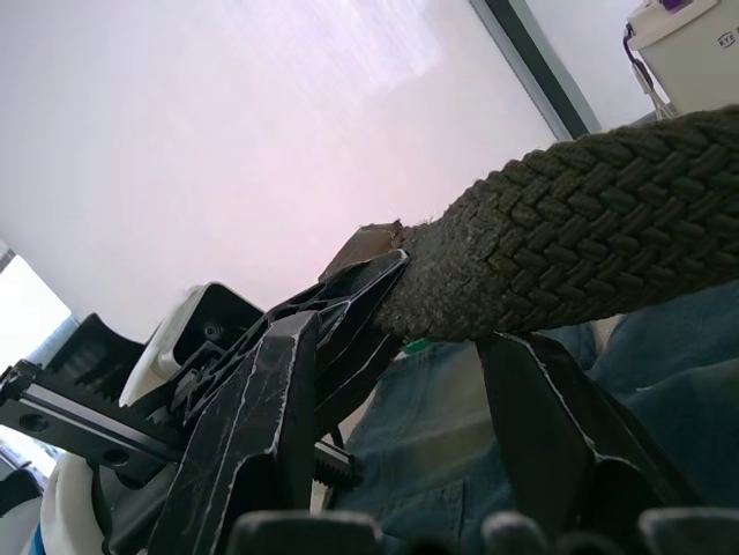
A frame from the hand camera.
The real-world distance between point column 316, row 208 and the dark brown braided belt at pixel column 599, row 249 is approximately 89.2 centimeters.
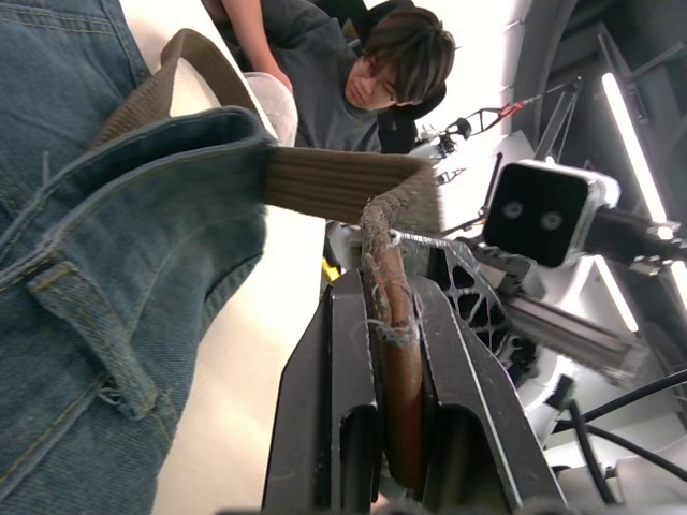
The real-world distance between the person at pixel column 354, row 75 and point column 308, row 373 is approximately 127.3 centimeters.
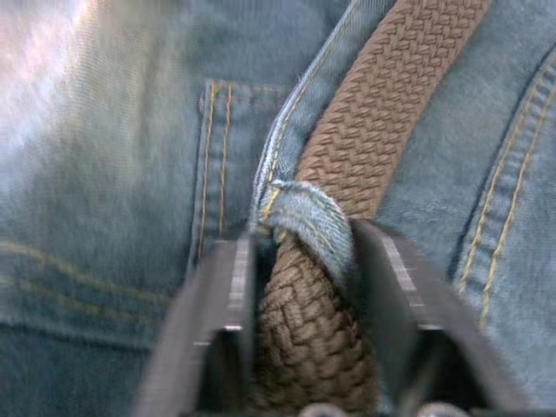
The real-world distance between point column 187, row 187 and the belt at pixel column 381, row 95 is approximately 6.8 centimeters.
